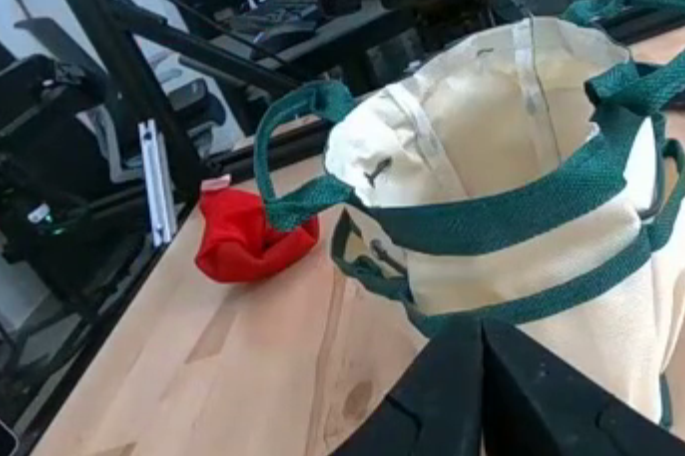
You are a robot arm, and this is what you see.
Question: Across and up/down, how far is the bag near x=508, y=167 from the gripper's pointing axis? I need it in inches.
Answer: It's 1.5 in right and 1.7 in down.

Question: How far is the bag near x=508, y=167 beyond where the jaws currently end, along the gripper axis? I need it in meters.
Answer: I'd say 0.274 m.

